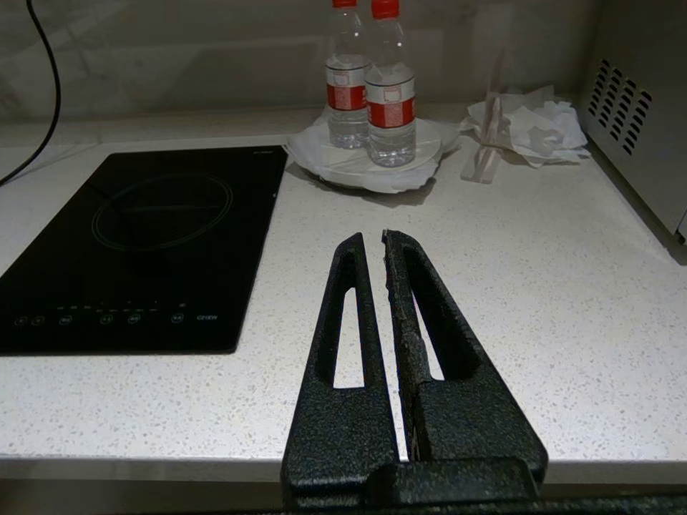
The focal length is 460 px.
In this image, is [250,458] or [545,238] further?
[545,238]

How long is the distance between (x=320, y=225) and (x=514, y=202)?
258 millimetres

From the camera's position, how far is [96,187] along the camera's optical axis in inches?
27.49

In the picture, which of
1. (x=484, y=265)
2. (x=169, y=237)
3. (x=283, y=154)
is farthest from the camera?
(x=283, y=154)

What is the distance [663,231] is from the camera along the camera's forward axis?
54.6 centimetres

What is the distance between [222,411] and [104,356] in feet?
0.479

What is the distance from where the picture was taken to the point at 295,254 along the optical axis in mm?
549

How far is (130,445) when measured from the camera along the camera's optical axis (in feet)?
1.233

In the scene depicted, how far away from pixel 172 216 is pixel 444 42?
19.20 inches

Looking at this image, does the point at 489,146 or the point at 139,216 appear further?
the point at 489,146

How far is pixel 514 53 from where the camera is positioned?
0.722m

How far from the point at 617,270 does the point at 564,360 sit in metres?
0.153

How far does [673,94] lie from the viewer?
19.68 inches

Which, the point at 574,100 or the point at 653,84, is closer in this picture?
the point at 653,84

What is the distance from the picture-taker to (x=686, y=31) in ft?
1.562

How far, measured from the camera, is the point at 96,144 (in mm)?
820

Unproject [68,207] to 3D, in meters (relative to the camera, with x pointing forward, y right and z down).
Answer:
(0.660, -0.398, -0.073)

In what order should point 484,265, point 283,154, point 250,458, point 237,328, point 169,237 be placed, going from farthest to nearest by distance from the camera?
point 283,154 > point 169,237 > point 484,265 > point 237,328 > point 250,458

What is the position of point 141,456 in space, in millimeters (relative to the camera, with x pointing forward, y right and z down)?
(369, -164, 161)

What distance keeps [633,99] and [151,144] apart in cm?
73.7

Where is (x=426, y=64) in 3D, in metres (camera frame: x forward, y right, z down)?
(0.740, 0.131, -0.310)

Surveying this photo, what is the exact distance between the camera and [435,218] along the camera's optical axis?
590 mm

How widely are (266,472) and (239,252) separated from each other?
26.3cm
